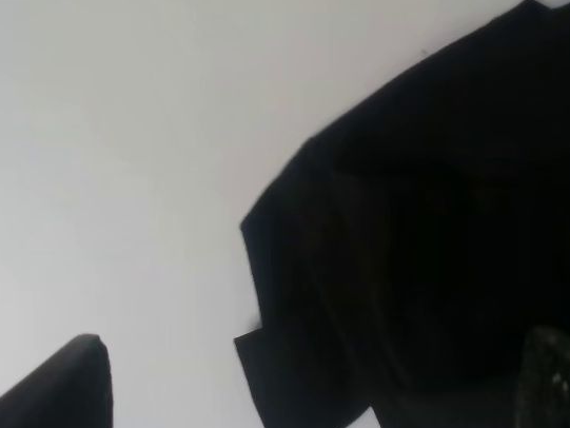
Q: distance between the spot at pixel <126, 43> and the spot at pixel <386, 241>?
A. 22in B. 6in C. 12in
B
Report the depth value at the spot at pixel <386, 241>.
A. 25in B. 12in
B
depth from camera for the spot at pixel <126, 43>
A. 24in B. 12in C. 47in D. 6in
B
